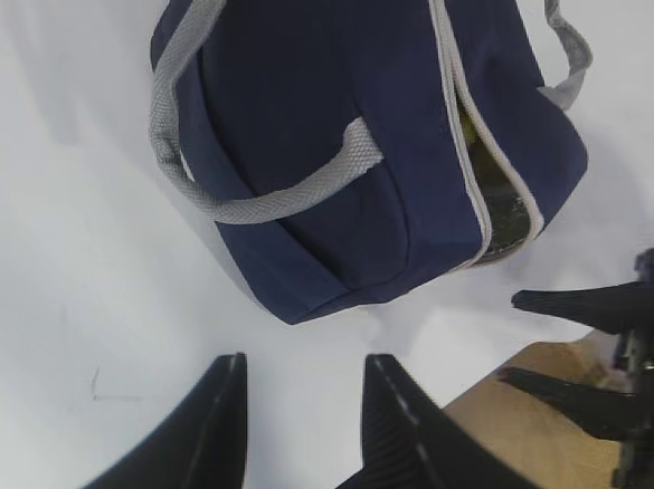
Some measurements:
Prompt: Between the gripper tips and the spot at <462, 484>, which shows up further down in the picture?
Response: the spot at <462, 484>

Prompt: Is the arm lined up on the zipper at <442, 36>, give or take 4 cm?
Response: no

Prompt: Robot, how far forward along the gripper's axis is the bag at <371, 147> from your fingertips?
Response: roughly 12 cm

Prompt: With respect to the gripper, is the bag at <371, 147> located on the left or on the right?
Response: right

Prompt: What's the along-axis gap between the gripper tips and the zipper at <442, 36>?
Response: roughly 16 cm

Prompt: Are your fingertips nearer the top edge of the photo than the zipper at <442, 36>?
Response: no

